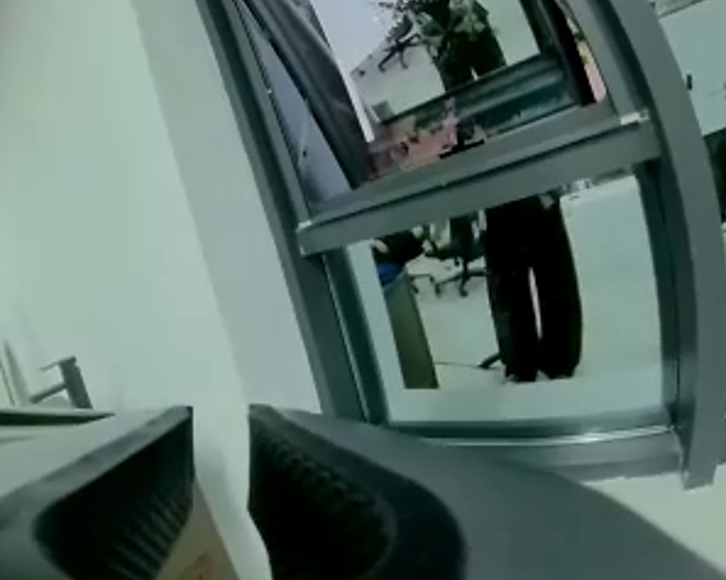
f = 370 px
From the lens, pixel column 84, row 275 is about 35 in away.
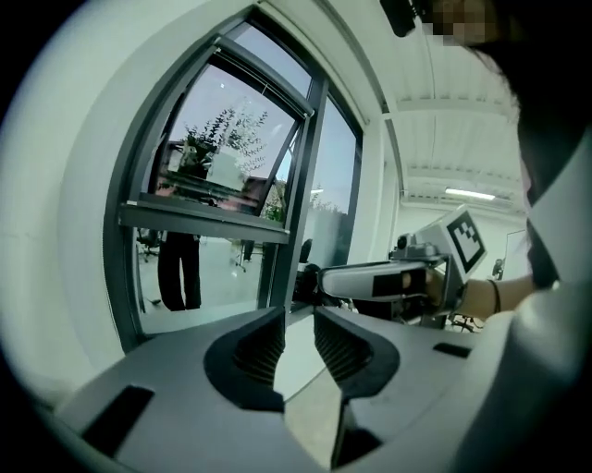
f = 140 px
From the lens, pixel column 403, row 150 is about 69 in away.
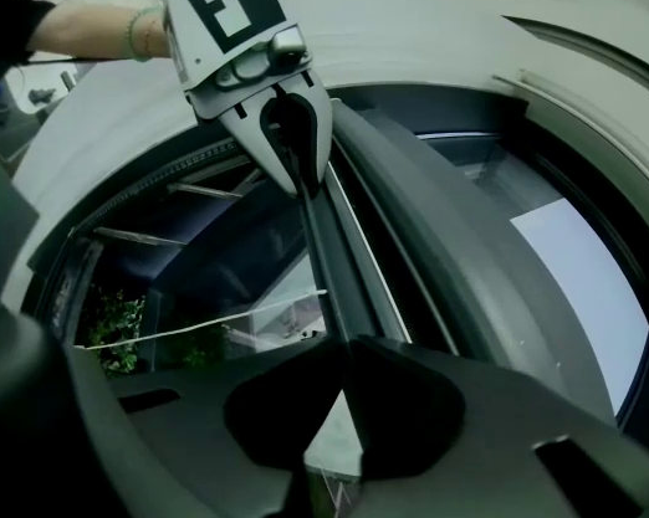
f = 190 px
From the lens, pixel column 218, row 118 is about 4 in away.
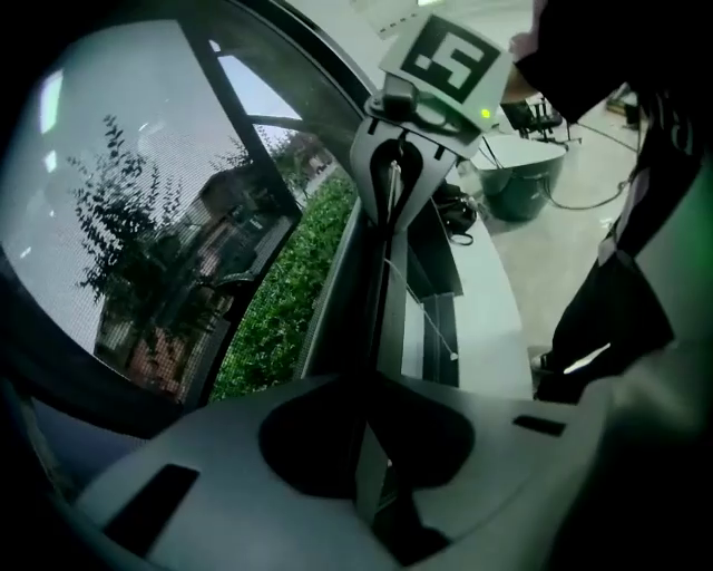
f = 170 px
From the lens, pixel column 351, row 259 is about 6 in away.
